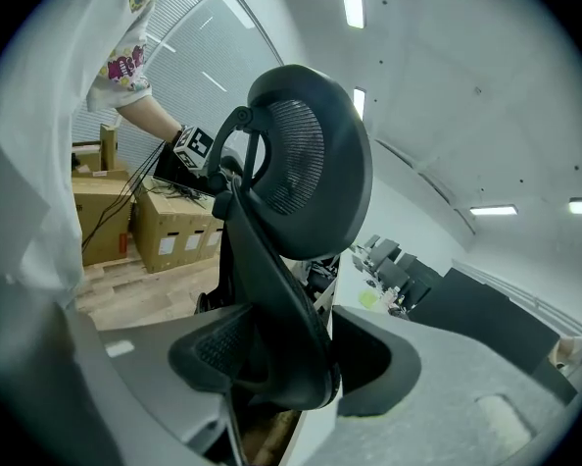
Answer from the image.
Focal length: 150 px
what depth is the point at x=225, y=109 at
Approx. 115.9 centimetres

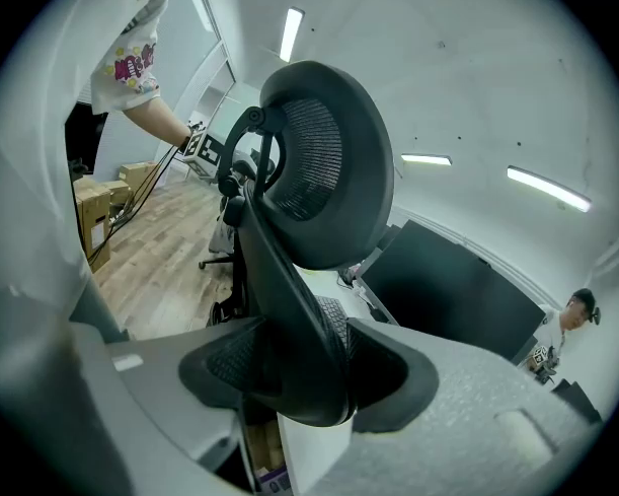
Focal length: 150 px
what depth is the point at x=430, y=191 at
Approx. 290.6 centimetres

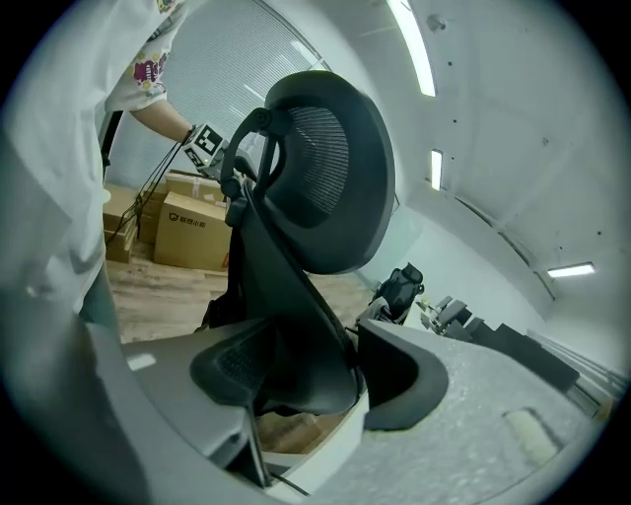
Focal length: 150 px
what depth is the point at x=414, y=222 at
Approx. 331.6 centimetres

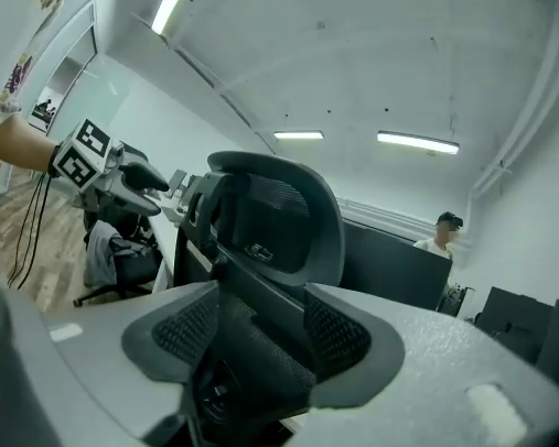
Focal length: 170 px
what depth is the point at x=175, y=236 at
Approx. 92.0 centimetres

